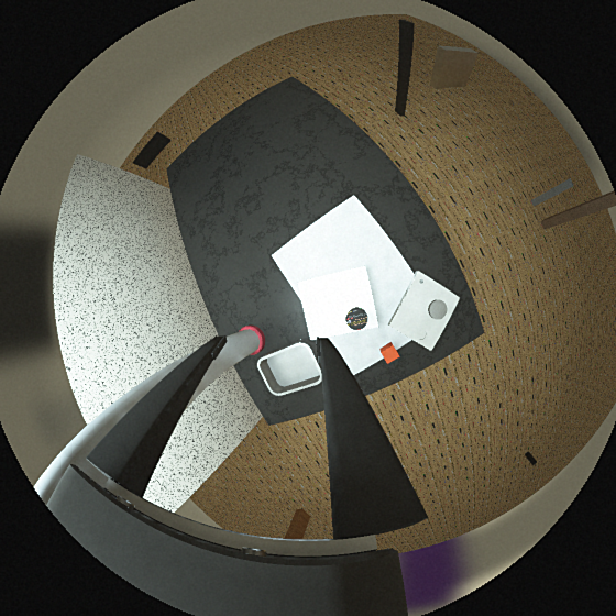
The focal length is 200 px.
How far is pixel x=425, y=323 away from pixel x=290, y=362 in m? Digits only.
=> 0.381
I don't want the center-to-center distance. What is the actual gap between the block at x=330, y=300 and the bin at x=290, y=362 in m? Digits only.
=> 0.010
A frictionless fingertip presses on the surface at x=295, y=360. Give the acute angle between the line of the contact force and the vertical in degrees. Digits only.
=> 0
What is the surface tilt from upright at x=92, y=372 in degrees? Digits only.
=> 0
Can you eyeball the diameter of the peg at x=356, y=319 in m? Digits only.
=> 0.053
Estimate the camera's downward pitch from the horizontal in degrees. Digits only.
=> 75
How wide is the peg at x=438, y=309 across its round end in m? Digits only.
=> 0.049
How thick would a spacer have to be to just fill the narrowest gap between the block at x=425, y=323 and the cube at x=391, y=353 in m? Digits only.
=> 0.035
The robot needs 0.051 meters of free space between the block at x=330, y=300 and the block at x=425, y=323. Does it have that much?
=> no
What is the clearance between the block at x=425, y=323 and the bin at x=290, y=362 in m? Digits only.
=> 0.199
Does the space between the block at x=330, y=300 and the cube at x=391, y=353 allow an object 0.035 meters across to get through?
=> yes
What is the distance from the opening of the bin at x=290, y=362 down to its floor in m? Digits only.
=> 0.048
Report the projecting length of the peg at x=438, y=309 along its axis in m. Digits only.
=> 0.013
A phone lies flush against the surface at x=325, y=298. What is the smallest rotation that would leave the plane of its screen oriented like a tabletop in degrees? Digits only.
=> 0
